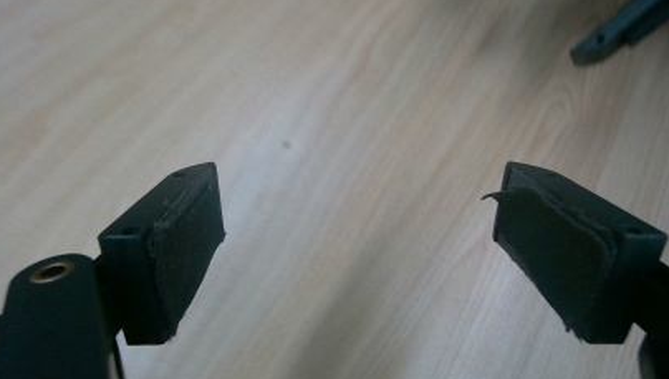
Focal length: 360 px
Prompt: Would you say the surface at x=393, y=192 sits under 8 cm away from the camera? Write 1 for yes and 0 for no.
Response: 0

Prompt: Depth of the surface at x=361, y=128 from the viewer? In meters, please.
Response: Roughly 0.204 m

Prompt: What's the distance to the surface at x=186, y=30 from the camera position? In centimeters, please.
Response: Roughly 23.6 cm

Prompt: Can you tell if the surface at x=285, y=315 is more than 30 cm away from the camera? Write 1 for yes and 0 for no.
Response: 0

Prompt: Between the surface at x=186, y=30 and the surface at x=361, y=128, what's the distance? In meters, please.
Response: Roughly 0.137 m

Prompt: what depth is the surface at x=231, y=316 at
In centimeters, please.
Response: Roughly 16.0 cm

